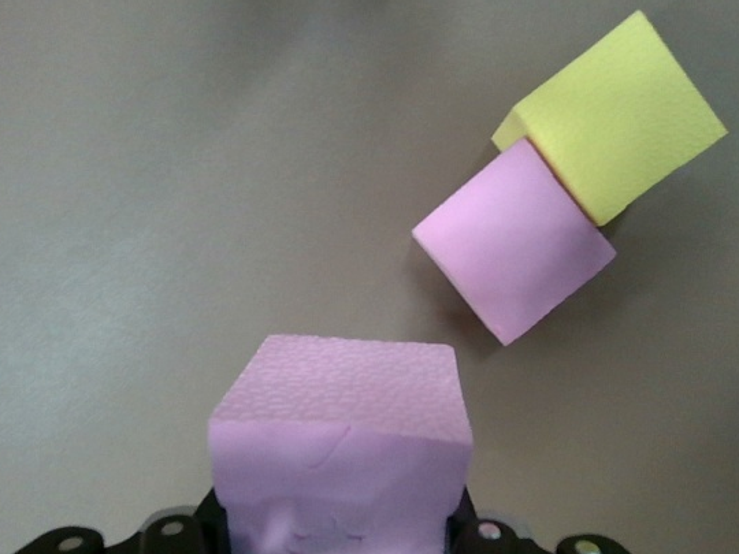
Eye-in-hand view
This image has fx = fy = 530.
The extra depth of pixel (210, 241) over the held cube at (340, 479) is 16 cm.
The camera depth at pixel (28, 257) is 28 cm.
The distance between the lens and pixel (122, 70) is 27 cm.
